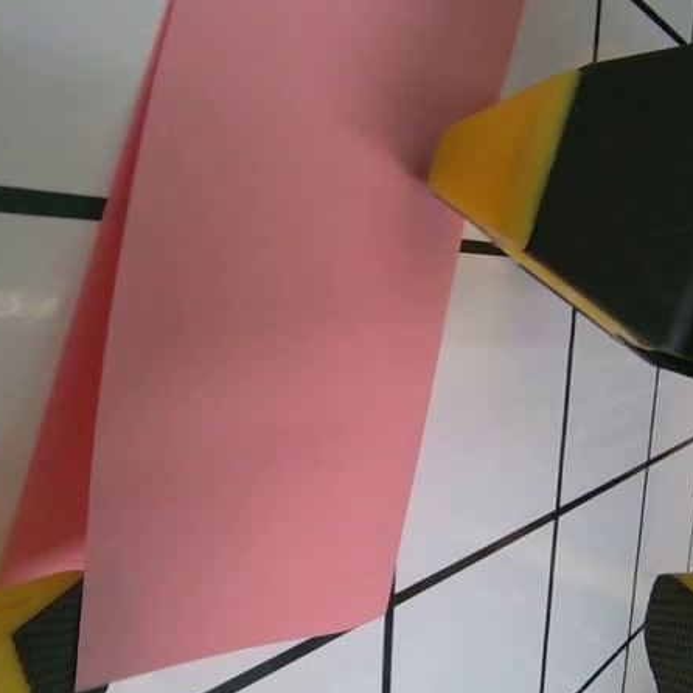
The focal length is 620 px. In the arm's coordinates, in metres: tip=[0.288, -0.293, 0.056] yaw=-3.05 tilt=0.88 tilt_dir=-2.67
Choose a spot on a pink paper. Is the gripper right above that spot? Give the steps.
Pink paper: pixel (285, 272)
Going straight down, the gripper lands at: (206, 518)
Gap right in the picture ≈ 0.022 m
Gap up in the picture ≈ 0.049 m
Picture right, in the arm's axes = (cos(yaw), sin(yaw)) = (cos(-3.05), sin(-3.05)) = (-0.996, -0.091)
Picture up, in the arm's axes = (-sin(yaw), cos(yaw)) = (0.091, -0.996)
Move = gap right × picture right + gap up × picture up = 0.022 × (-0.996, -0.091) + 0.049 × (0.091, -0.996) = (-0.017, -0.051) m
Target = tip + move = (0.288, -0.293) + (-0.017, -0.051) = (0.271, -0.344) m
Distance to move = √((-0.017)² + (-0.051)²) = 0.054 m
Lined up (within 0.02 m)? 0.054 ≥ 0.02, so no
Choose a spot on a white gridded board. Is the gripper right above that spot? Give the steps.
White gridded board: pixel (602, 477)
Going straight down, the gripper lands at: (206, 518)
Gap right in the picture ≈ 0.199 m
Gap up in the picture ≈ -0.042 m, after correcting for the viewing angle (in raw pixels, the point is above the landing spot)
Picture right, in the arm's axes = (cos(yaw), sin(yaw)) = (cos(-3.05), sin(-3.05)) = (-0.996, -0.091)
Picture up, in the arm's axes = (-sin(yaw), cos(yaw)) = (0.091, -0.996)
Move = gap right × picture right + gap up × picture up = 0.199 × (-0.996, -0.091) + (-0.042) × (0.091, -0.996) = (-0.202, 0.024) m
Target = tip + move = (0.288, -0.293) + (-0.202, 0.024) = (0.086, -0.269) m
Distance to move = √((-0.202)² + 0.024²) = 0.203 m
Lined up (within 0.02 m)? 0.203 ≥ 0.02, so no
